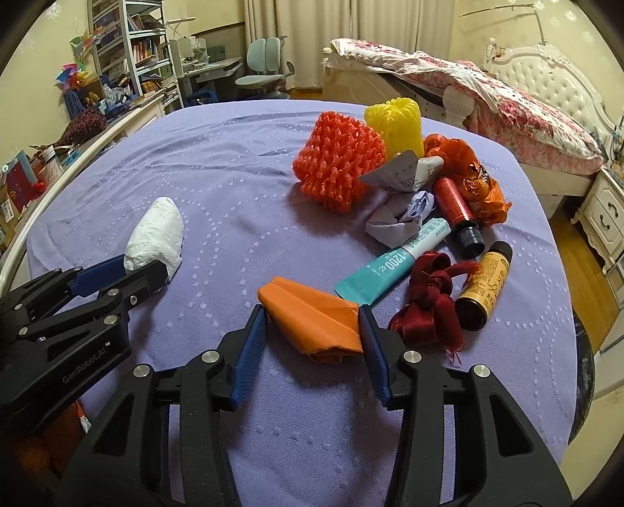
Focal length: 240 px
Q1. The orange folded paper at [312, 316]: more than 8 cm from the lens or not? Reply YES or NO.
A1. YES

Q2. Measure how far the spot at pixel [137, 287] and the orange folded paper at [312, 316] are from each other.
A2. 9.8 cm

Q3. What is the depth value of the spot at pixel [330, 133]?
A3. 15.4 cm

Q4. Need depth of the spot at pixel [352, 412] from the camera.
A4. 9.4 cm

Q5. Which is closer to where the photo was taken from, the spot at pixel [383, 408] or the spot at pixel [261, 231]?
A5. The spot at pixel [383, 408]

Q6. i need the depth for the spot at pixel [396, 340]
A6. 8.6 cm

